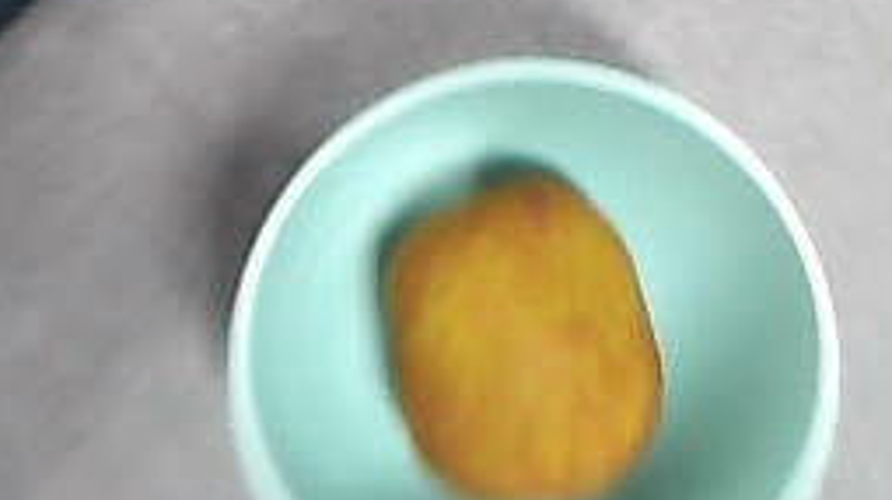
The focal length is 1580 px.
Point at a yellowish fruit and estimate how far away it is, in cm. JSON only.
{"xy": [526, 340], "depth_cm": 32.4}
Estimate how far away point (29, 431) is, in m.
0.360
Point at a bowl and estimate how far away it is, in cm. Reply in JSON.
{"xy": [309, 470], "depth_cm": 32.7}
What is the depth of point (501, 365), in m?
0.324
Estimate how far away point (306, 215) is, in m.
0.320
